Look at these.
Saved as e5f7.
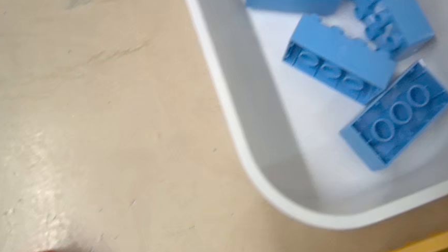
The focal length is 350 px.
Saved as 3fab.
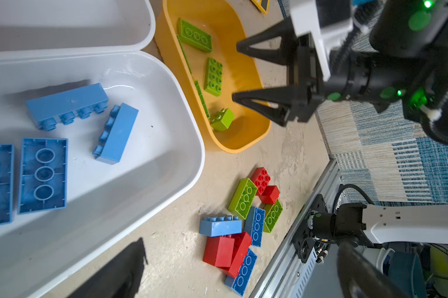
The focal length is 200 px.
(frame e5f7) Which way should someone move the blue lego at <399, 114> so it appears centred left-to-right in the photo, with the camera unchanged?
left
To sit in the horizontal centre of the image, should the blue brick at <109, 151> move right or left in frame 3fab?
right
